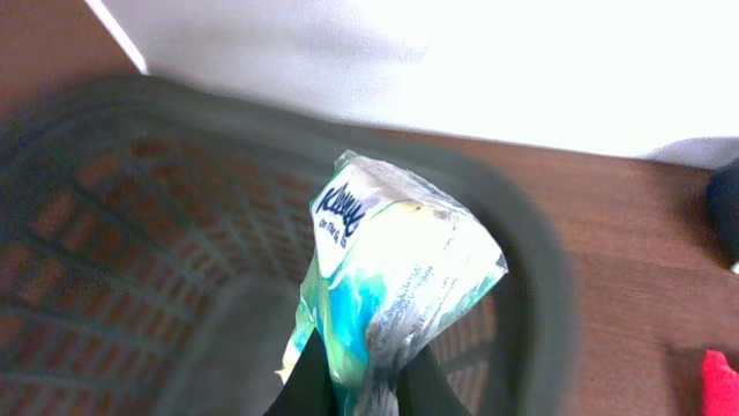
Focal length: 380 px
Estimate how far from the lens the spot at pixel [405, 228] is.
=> Roughly 67 millimetres from the viewpoint.
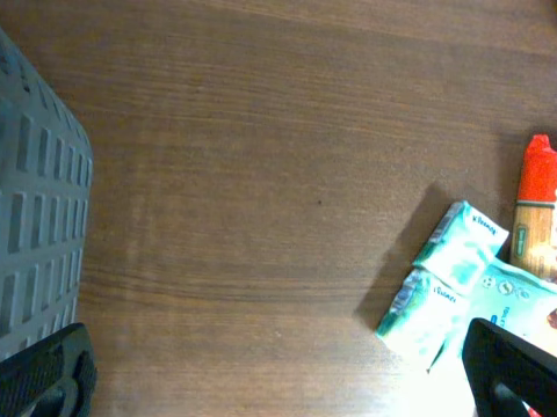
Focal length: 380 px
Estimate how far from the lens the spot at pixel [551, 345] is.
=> Roughly 355 millimetres from the viewpoint.
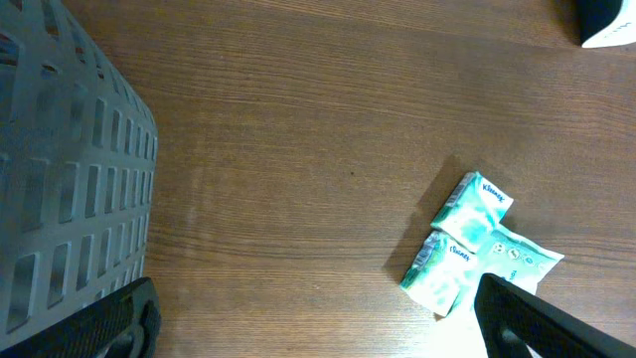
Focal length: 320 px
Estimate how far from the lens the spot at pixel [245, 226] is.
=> Roughly 339 millimetres from the viewpoint.
